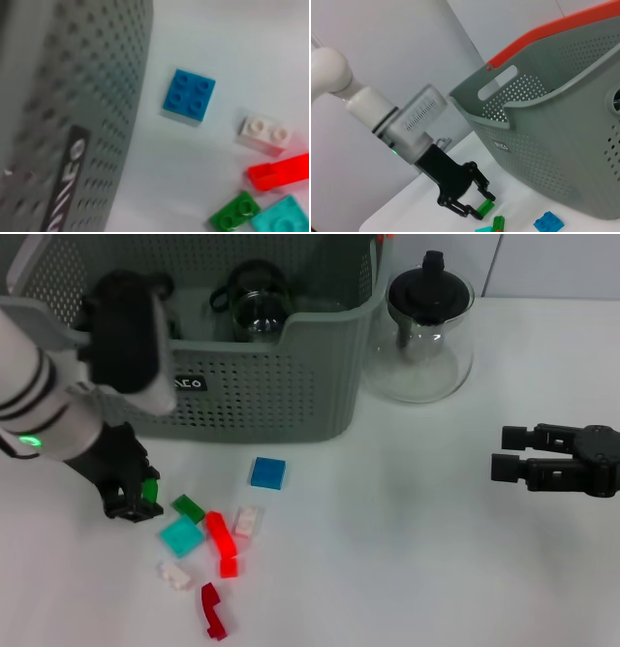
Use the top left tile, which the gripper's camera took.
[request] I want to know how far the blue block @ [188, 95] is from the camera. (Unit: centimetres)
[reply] 21.6
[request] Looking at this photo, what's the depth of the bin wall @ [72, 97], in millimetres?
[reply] 108
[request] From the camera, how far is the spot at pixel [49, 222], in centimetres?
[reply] 11.1
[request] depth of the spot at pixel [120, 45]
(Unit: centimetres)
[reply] 15.1
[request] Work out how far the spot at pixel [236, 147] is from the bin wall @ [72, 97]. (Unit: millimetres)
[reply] 143
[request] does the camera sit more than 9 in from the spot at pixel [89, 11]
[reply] no
